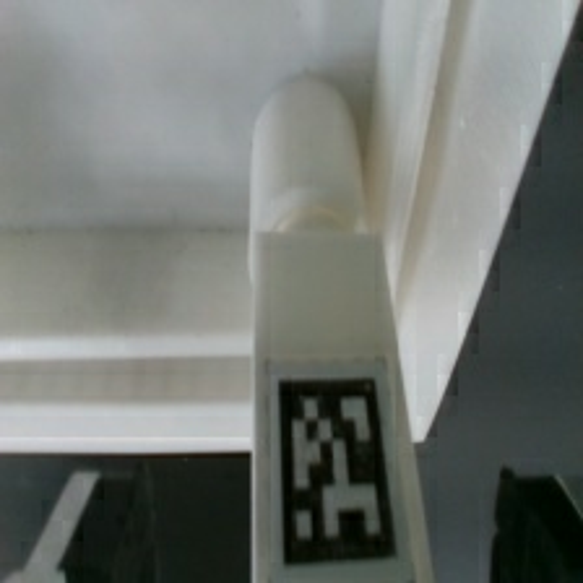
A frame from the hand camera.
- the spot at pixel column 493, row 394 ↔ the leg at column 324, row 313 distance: 5.9 inches.
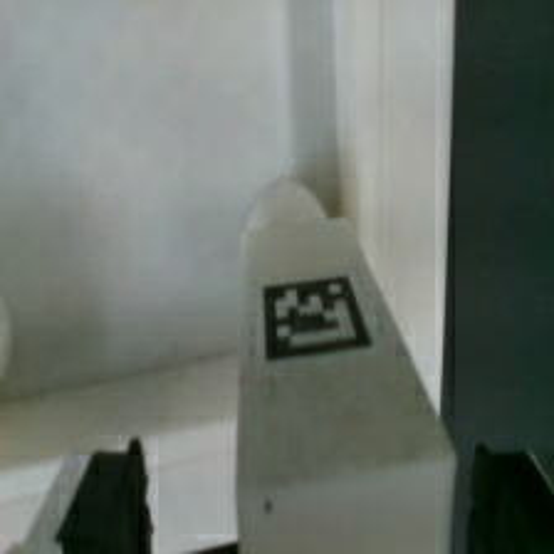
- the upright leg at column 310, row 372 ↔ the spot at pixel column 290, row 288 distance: 0.9 inches.
